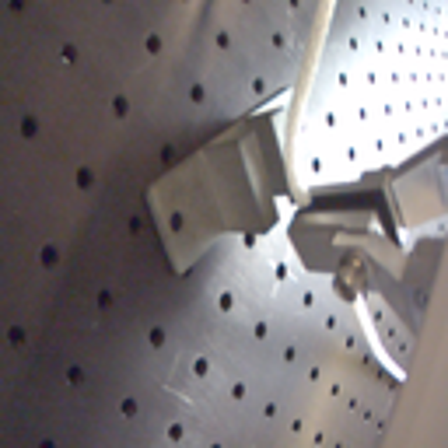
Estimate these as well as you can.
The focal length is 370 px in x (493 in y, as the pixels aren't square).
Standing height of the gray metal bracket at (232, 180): 29 millimeters
